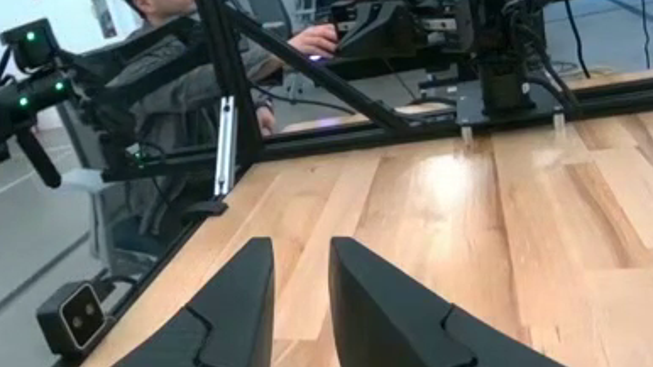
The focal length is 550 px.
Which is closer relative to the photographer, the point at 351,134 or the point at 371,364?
the point at 371,364

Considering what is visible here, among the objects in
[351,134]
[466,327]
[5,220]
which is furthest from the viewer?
[5,220]

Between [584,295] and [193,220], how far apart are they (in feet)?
1.411

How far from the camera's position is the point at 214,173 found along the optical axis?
83.1 centimetres

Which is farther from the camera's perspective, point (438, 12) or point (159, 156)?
point (159, 156)

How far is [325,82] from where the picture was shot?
0.771 meters

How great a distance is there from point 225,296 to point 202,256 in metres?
0.516

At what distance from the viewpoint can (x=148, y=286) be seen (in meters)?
0.535

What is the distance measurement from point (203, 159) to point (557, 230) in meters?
0.538

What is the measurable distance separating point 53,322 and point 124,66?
513 millimetres

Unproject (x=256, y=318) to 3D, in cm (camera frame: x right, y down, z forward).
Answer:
(-0.9, 1.8, 7.2)

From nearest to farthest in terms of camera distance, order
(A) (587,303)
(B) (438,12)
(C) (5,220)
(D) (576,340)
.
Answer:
1. (D) (576,340)
2. (A) (587,303)
3. (B) (438,12)
4. (C) (5,220)

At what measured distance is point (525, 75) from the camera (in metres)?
0.728

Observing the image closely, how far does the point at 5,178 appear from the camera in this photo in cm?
402.6

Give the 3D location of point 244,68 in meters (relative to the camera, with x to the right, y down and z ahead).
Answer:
(-0.122, -0.169, 0.797)

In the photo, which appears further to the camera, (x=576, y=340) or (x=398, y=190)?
(x=398, y=190)

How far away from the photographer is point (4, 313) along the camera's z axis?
7.212ft

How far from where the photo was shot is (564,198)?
1.782ft

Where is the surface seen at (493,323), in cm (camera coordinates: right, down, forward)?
(11.2, 9.6, 39.8)

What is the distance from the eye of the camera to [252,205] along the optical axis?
67.9 centimetres

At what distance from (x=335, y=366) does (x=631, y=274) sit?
220mm

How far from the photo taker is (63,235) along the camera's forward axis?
281.0 centimetres

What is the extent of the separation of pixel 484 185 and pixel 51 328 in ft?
1.448
